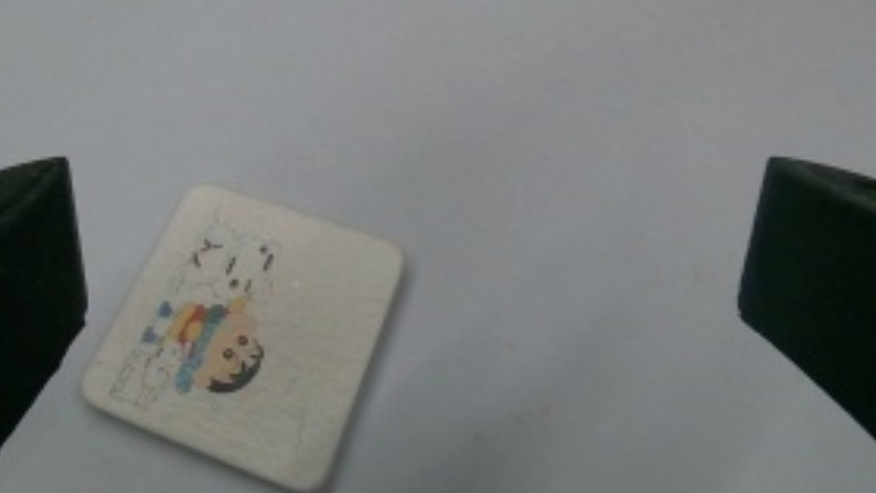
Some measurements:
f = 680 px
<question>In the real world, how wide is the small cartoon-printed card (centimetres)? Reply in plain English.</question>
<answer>5.7 centimeters or so.</answer>
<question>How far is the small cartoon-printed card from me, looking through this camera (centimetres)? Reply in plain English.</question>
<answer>The depth is 14.9 centimeters.</answer>
